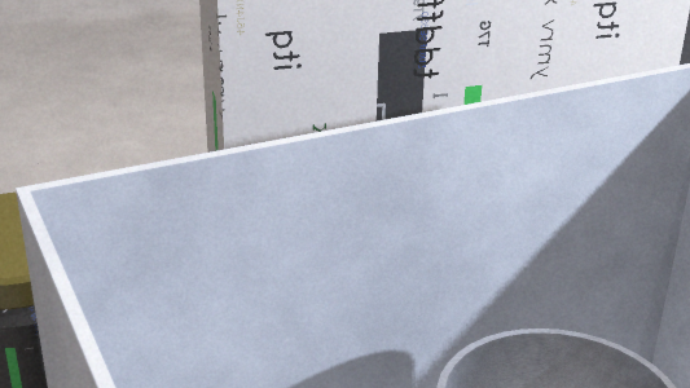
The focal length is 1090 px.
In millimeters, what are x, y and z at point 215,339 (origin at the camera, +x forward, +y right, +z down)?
(425, -51, 57)

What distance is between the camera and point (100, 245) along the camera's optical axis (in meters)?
0.384

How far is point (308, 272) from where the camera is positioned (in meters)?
0.430

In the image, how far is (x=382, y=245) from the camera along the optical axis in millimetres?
440

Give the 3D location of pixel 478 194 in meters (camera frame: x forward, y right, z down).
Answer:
(0.449, 0.055, 0.000)

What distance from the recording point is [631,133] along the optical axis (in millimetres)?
471

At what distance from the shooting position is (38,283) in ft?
1.183

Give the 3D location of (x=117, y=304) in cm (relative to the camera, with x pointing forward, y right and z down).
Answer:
(39.8, -8.4, 4.1)

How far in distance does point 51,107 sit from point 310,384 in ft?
1.465

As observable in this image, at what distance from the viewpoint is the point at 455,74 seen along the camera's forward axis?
572mm

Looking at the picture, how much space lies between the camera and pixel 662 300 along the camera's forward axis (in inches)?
20.94

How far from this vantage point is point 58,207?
37.1 cm

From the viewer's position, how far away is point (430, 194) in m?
0.438
